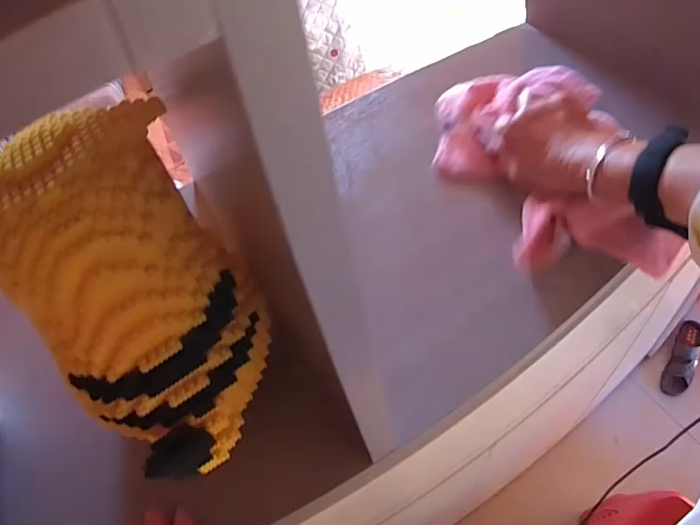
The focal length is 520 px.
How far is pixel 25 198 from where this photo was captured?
0.725 feet

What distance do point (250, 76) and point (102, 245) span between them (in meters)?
0.177

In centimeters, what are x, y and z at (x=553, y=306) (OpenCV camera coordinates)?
(15.8, 3.8, 38.1)

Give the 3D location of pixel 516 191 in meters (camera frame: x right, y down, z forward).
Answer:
(0.152, -0.062, 0.451)

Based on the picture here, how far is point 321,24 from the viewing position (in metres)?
1.995

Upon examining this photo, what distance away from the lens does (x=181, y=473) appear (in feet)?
0.943

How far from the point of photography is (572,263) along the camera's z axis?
39.4 cm

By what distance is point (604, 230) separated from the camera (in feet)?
1.306

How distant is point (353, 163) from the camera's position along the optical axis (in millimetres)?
513

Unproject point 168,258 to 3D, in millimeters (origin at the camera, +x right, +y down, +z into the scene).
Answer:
(-99, 0, 271)

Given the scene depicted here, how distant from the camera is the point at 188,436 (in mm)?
287

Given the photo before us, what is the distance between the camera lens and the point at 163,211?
265 millimetres

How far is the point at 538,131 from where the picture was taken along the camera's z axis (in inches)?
15.79
